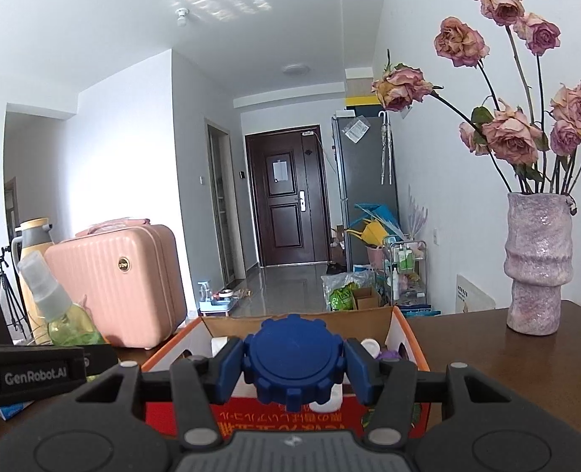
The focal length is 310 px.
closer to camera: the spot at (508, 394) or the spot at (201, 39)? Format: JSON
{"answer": "spot at (508, 394)"}
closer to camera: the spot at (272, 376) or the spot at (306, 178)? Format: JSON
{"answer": "spot at (272, 376)"}
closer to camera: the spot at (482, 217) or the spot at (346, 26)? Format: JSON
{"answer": "spot at (482, 217)"}
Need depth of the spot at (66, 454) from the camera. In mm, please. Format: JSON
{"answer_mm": 37}
